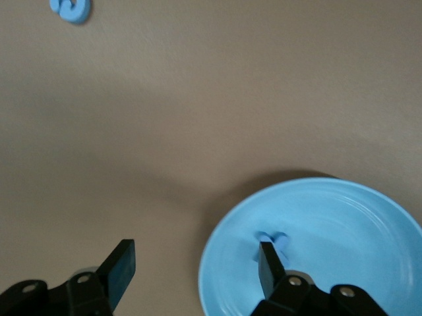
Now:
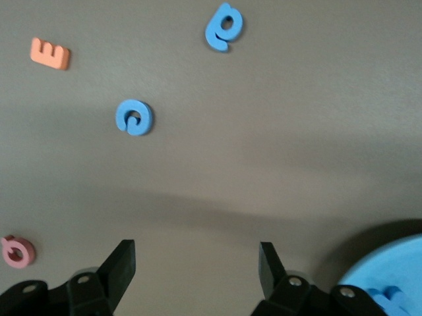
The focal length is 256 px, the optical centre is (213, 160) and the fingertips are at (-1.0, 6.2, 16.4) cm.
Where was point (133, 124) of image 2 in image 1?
[67, 6]
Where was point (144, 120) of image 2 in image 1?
[79, 5]
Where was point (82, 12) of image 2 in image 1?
out of view
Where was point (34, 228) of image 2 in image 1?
out of view
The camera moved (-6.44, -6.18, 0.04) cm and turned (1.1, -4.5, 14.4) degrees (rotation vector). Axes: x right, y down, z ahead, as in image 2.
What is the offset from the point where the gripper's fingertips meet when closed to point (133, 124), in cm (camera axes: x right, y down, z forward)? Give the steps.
Match in image 1: (67, 6)
Lens distortion: small
Without the rotation = (67, 6) rotated by (-1.1, 4.5, -14.4) degrees = (63, 56)
Disparity in x = 63 − 133 = -70 px
Pixels from centre = 63 − 213 = -150 px
Depth = (focal length × move right − pixels from centre × move ahead) / disparity = (256 × (-6.44) − (-150) × 0.04) / (-70) = (-1648.64 − (-6)) / (-70) = -1642.64 / (-70) = 23.5 cm
Right of the camera = (x − centre x) × depth / focal length = (133 − 213) × 23.5 / 256 = -7.3 cm
Down from the camera = (y − centre y) × depth / focal length = (124 − 160) × 23.5 / 256 = -3.3 cm
Offset = (right, down, depth) − fingertips = (-7.3, -3.3, 23.5) − (-1.0, 6.2, 16.4) = (-6.3, -9.5, 7.1) cm
Between the fingers? no
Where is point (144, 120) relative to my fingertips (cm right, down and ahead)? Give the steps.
Match in image 1: (79, 5)
Lens distortion: small
Without the rotation = (79, 5) rotated by (-1.1, 4.5, -14.4) degrees = (73, 51)
Disparity in x = 73 − 144 = -71 px
Pixels from centre = 73 − 213 = -140 px
Depth = (focal length × move right − pixels from centre × move ahead) / disparity = (256 × (-6.44) − (-140) × 0.04) / (-71) = (-1648.64 − (-5.6)) / (-71) = -1643.04 / (-71) = 23.1 cm
Right of the camera = (x − centre x) × depth / focal length = (144 − 213) × 23.1 / 256 = -6.2 cm
Down from the camera = (y − centre y) × depth / focal length = (120 − 160) × 23.1 / 256 = -3.6 cm
Offset = (right, down, depth) − fingertips = (-6.2, -3.6, 23.1) − (-1.0, 6.2, 16.4) = (-5.2, -9.8, 6.7) cm
Between the fingers? no
